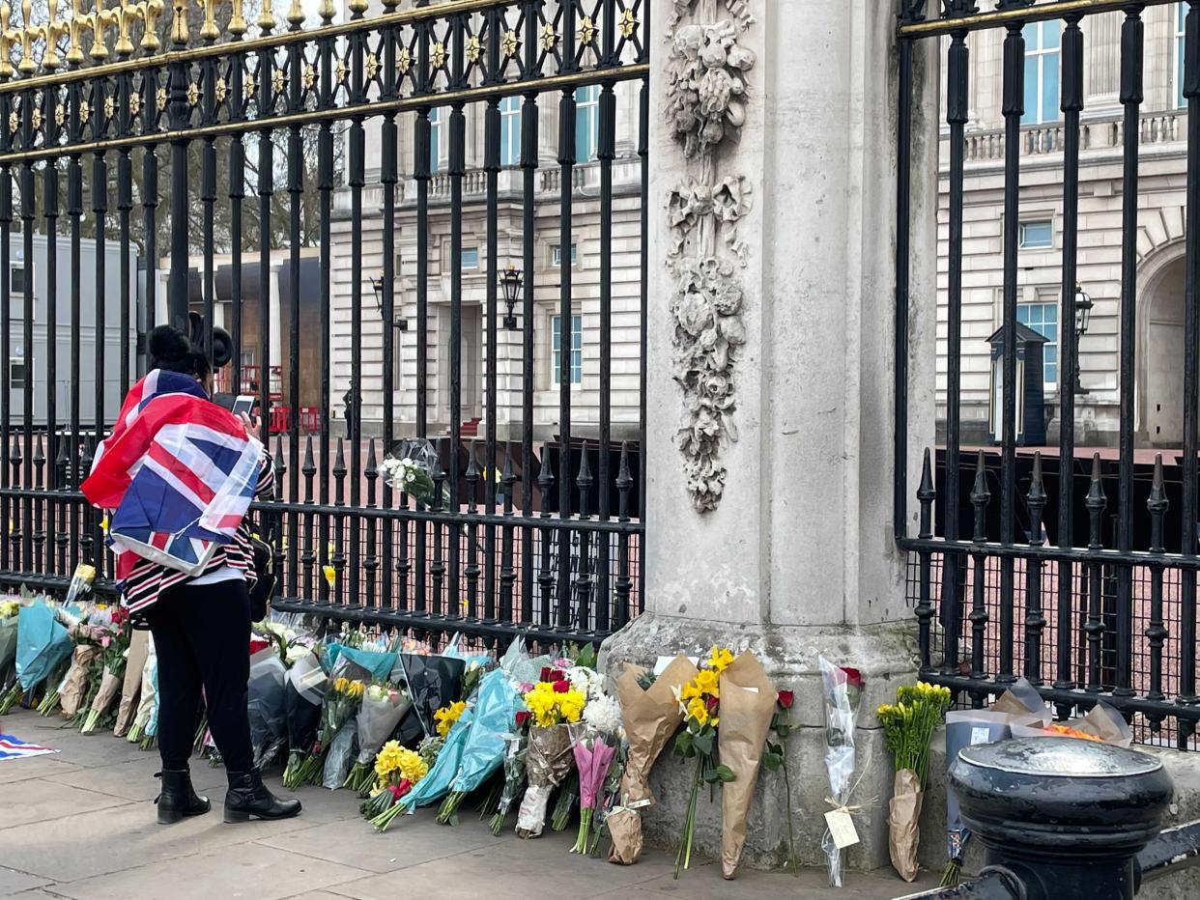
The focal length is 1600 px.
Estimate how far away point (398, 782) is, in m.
6.05
